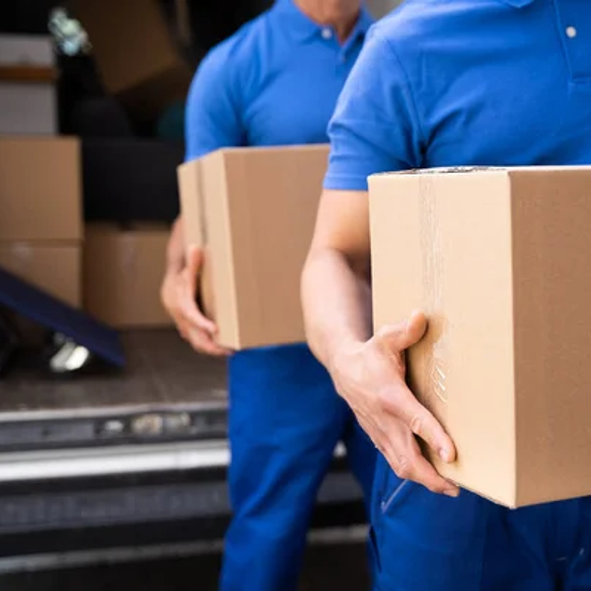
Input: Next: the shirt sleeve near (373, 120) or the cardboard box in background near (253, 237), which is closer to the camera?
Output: shirt sleeve
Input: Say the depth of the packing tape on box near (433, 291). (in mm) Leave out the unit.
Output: 1791
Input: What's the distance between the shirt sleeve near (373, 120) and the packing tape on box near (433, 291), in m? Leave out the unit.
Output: 0.305
